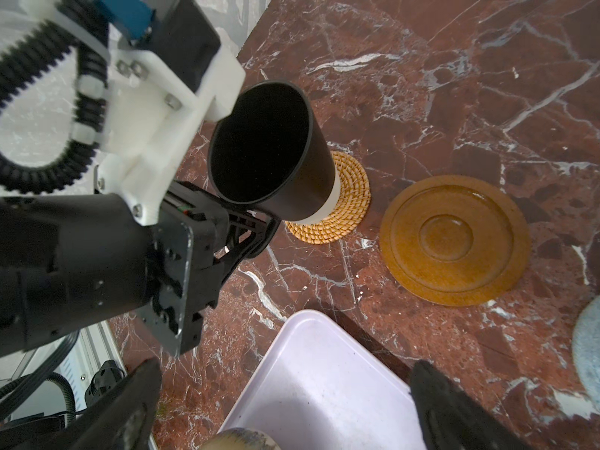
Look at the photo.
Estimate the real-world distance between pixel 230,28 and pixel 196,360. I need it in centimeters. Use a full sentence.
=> Measured in 3D, the distance from pixel 230,28 to pixel 196,360 is 54.2 cm.
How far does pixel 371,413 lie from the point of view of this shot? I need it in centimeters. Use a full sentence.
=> The estimated depth of pixel 371,413 from the camera is 22.5 cm.
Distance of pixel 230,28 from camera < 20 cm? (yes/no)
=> No.
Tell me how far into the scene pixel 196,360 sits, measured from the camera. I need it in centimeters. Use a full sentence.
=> Pixel 196,360 lies at roughly 31.5 cm from the camera.
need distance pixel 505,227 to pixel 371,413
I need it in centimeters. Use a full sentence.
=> The straight-line distance between pixel 505,227 and pixel 371,413 is 18.4 cm.
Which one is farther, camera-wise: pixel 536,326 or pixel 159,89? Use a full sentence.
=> Of the two, pixel 536,326 and pixel 159,89, the farther is pixel 536,326.
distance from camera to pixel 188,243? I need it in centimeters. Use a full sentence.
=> Along the camera's viewing axis, pixel 188,243 is 10.0 cm out.
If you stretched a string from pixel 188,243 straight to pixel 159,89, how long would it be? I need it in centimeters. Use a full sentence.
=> The segment joining pixel 188,243 and pixel 159,89 has a length of 6.8 cm.
